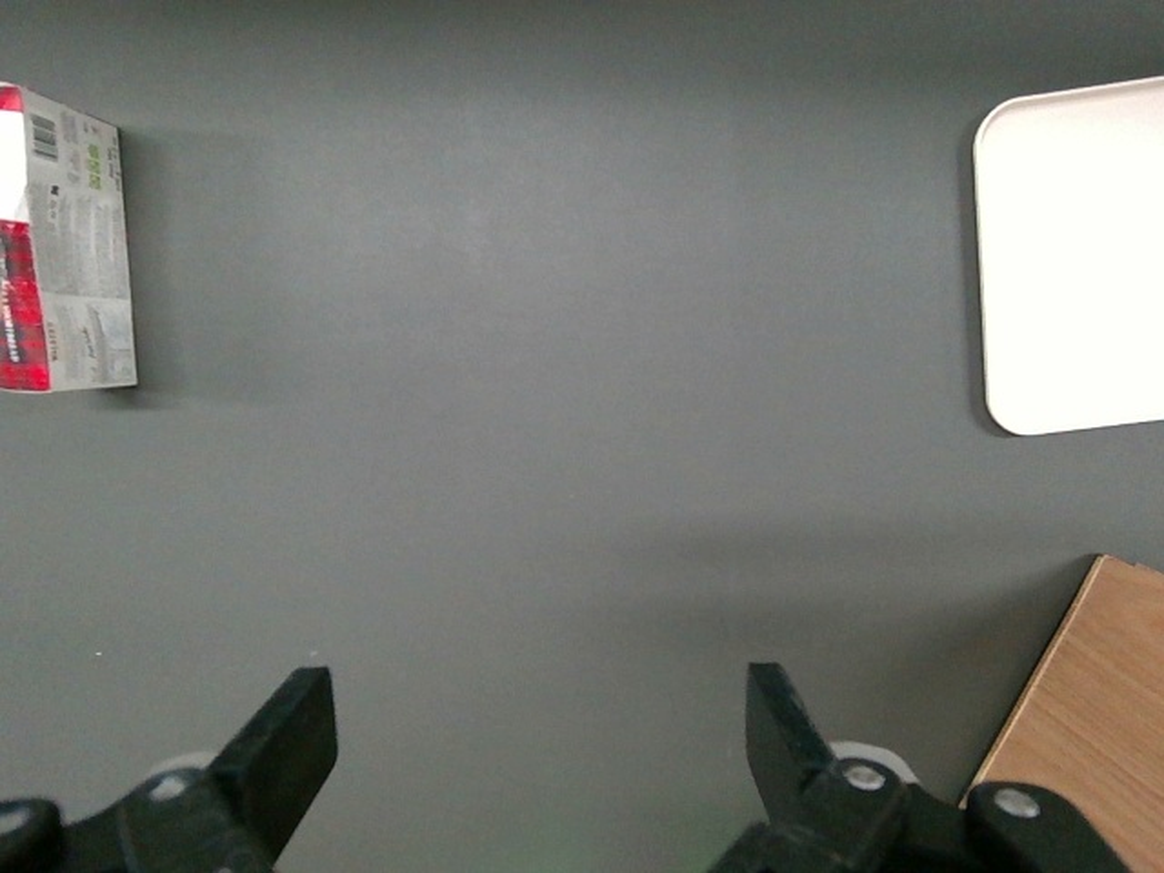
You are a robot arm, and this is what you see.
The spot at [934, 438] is 0.0 inches above the table.
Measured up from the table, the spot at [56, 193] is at 2.7 inches.
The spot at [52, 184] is 2.9 inches above the table.
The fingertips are 17.4 inches off the table.
